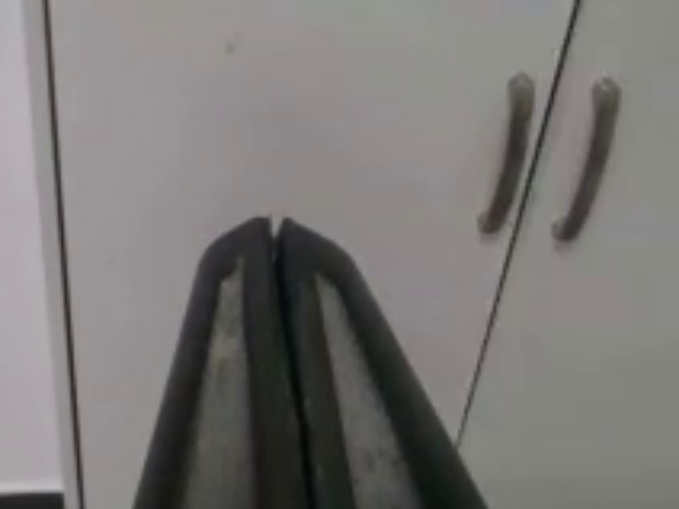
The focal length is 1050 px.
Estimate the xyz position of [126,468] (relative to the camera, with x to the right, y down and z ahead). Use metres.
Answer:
(-0.117, 0.117, 0.561)

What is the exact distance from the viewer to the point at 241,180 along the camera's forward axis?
0.463m

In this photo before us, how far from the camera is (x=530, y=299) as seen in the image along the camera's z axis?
0.543 meters

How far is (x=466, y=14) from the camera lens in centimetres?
43.6

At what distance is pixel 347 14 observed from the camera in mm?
424

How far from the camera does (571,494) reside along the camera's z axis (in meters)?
0.651

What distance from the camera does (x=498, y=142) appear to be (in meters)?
0.480

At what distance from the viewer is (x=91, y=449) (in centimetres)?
54.8

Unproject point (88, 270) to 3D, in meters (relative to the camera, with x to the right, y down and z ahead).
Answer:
(-0.117, 0.007, 0.474)

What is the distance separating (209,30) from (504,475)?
0.338 m

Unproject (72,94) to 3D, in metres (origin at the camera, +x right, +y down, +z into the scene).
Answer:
(-0.108, -0.065, 0.417)

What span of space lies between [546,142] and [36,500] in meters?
0.636

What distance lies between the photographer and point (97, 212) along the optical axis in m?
0.455

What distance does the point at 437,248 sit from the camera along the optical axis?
0.512 meters

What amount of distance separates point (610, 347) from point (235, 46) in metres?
0.272
